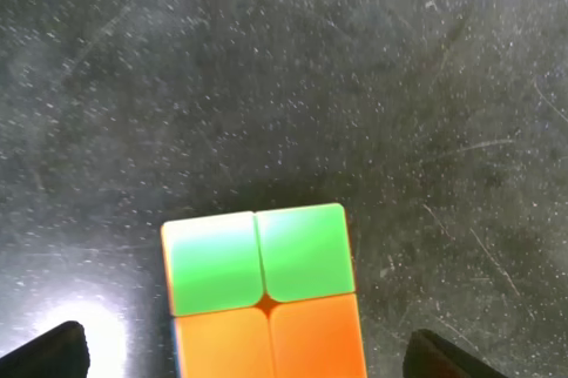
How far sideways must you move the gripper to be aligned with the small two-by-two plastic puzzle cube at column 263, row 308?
right: 0.4 cm
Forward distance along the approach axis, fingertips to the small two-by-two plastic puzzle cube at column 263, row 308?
0.5 cm
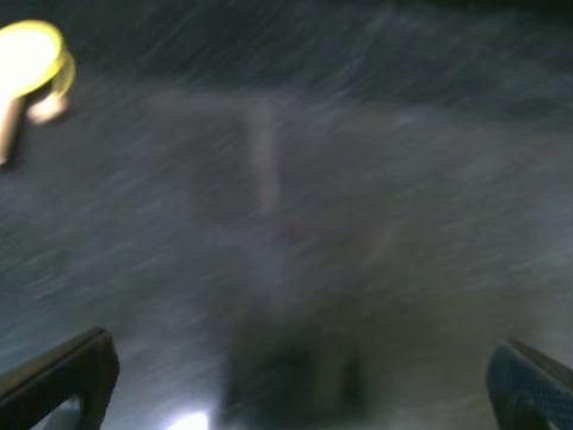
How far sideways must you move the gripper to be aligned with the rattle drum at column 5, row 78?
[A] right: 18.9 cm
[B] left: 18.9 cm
B
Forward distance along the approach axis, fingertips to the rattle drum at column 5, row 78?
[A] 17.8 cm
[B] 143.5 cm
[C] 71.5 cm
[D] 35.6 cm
A
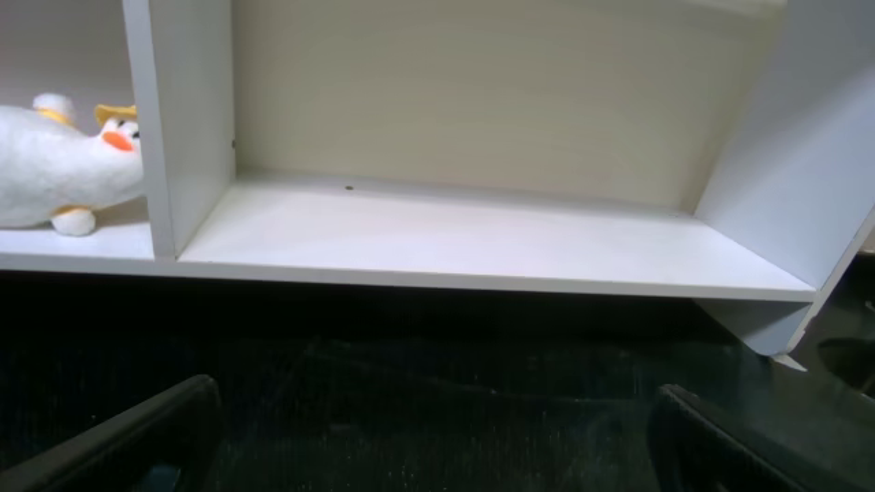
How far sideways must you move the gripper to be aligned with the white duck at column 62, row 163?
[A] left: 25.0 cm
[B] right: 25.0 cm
A
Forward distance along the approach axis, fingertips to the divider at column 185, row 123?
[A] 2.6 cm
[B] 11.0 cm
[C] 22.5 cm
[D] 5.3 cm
C
